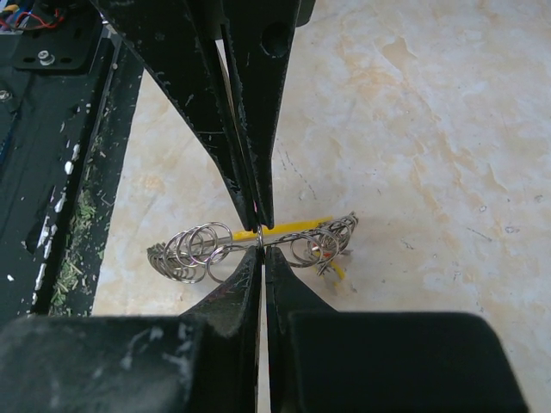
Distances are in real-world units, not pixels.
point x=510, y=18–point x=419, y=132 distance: 0.173 m.
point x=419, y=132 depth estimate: 0.286 m.
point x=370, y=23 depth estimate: 0.334 m.
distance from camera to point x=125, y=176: 0.278 m.
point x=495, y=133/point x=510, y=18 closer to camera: Point x=495, y=133.
